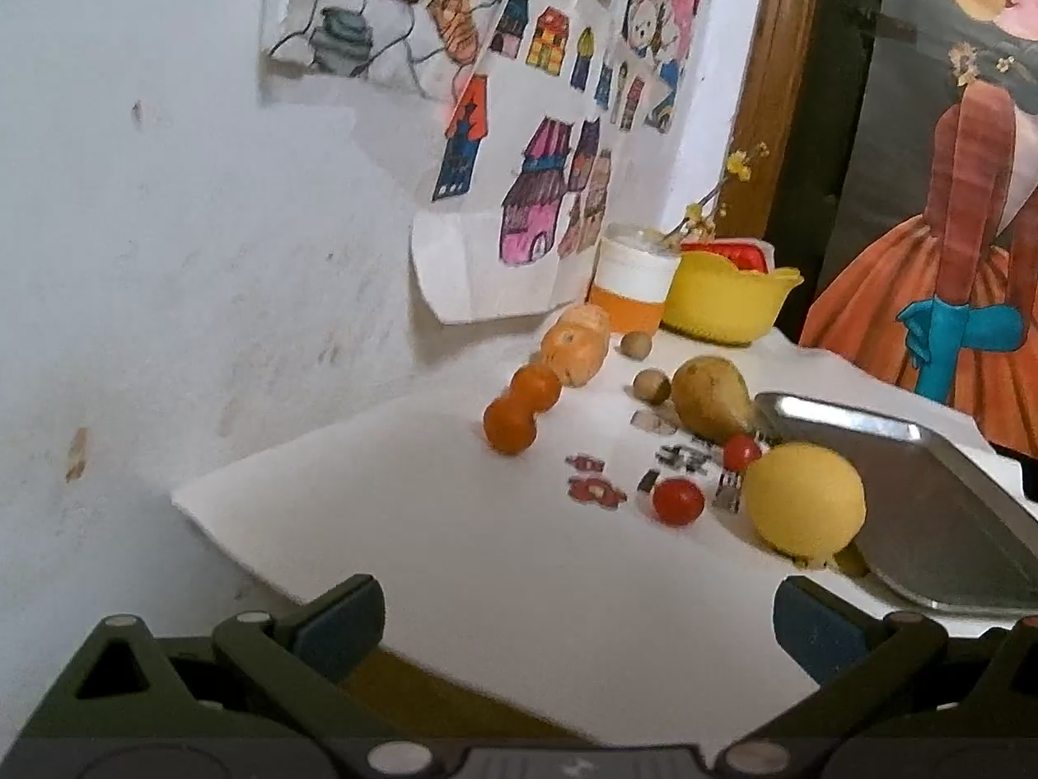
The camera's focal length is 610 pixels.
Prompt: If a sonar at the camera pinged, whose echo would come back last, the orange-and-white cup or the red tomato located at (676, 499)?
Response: the orange-and-white cup

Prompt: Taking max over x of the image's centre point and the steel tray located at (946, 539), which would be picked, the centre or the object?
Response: the object

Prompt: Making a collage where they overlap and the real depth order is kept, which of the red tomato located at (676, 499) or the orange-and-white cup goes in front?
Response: the red tomato

